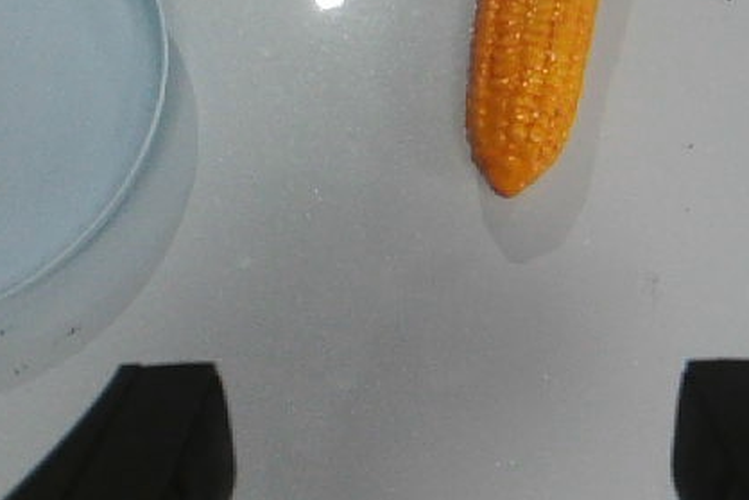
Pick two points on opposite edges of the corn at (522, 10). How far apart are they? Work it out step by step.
True size ≈ 4.0 cm
Opposite edges: (479, 1), (592, 25)
Apparent size = sqrt((592 - 479)^2 + (25 - 1)^2) = 116 px
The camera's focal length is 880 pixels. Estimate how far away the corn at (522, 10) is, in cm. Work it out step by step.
Distance = focal length * true size / apparent size = 880 * 4.0 / 116 = 30.3 cm
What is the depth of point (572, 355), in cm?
30.1
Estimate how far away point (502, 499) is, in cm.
28.6
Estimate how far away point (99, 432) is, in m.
0.09
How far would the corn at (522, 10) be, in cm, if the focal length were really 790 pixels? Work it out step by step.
Distance = focal length * true size / apparent size = 790 * 4.0 / 116 = 27.2 cm
